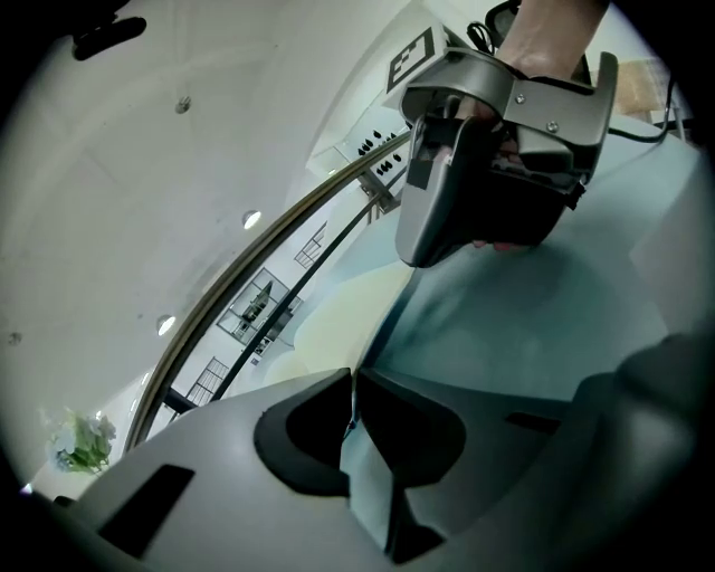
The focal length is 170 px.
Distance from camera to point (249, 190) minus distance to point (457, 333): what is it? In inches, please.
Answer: Point (249, 190) sits 109 inches further back.
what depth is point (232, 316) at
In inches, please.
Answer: I'd say 183 inches.
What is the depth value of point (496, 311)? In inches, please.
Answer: Estimated at 4 inches.
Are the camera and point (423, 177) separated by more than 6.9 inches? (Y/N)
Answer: N
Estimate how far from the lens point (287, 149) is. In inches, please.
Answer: That's 92 inches.
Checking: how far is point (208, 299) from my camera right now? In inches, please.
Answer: Somewhere near 17 inches.
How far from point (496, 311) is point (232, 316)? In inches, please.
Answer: That's roughly 242 inches.
